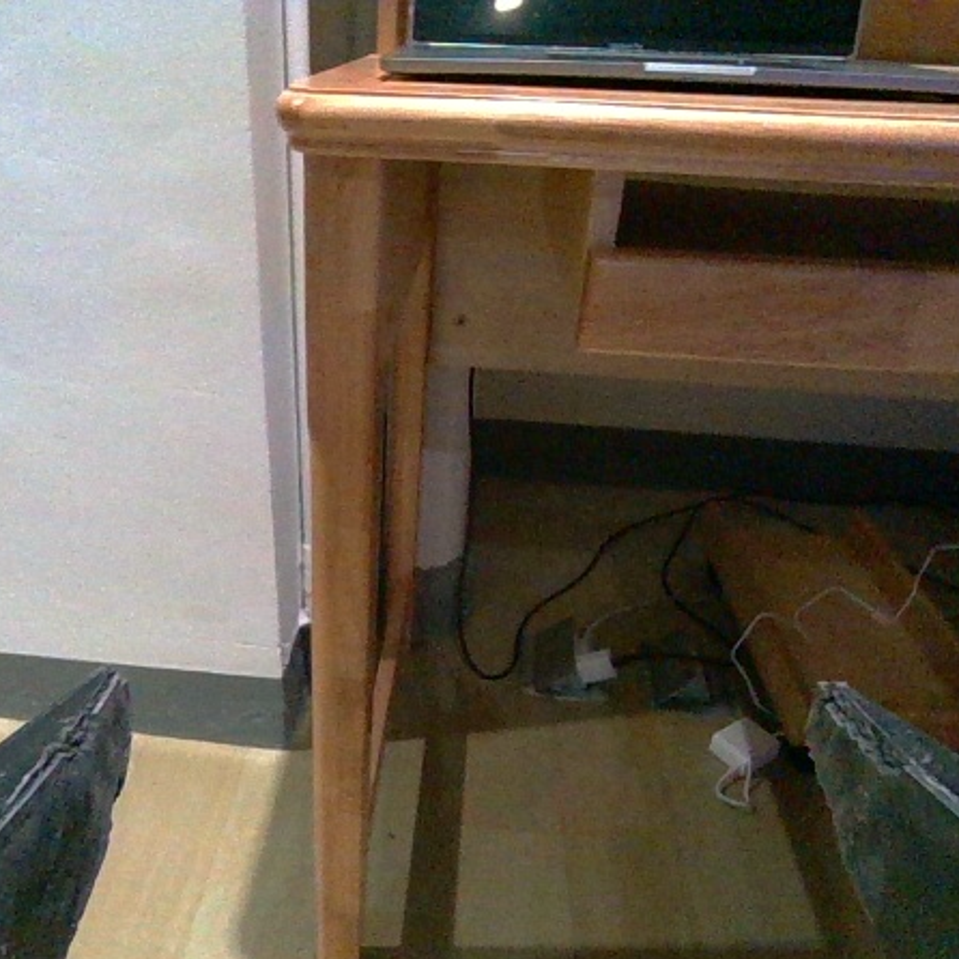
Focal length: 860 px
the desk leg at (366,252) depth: 41.1 cm.
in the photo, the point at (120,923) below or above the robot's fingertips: Below.
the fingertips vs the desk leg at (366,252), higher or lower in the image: Lower.
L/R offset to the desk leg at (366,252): 2.0 cm to the left.
